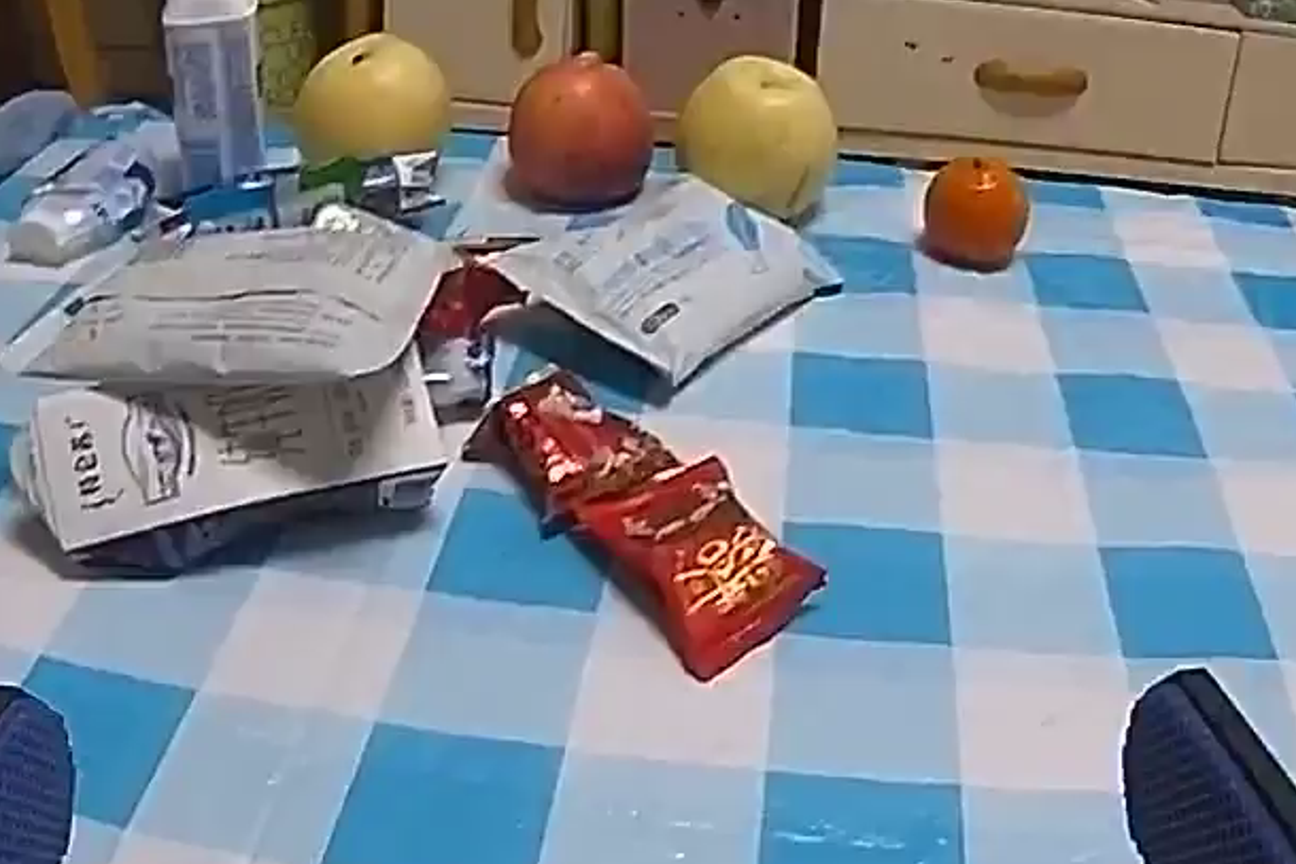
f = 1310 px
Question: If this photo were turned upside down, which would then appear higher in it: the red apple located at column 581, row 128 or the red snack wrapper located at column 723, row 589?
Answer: the red snack wrapper

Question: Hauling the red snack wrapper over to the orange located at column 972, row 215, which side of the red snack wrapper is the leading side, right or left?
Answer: right

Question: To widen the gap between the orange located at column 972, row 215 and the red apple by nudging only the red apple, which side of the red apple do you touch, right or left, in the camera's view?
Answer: right

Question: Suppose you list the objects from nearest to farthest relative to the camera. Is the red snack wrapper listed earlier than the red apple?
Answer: yes

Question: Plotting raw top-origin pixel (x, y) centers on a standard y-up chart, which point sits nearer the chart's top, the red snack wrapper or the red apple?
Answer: the red snack wrapper

